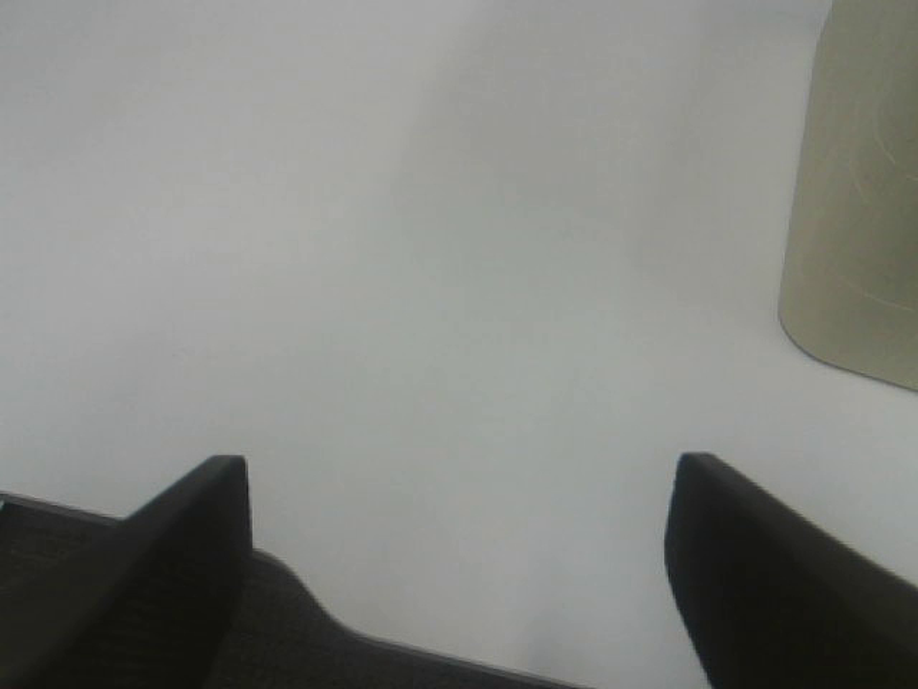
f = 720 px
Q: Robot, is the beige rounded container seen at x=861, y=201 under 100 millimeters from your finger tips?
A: No.
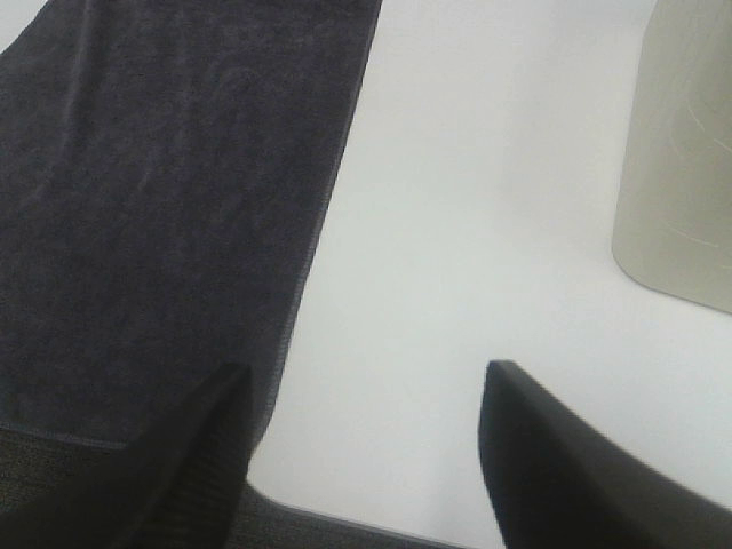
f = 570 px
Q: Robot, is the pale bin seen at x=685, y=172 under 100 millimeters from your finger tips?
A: No.
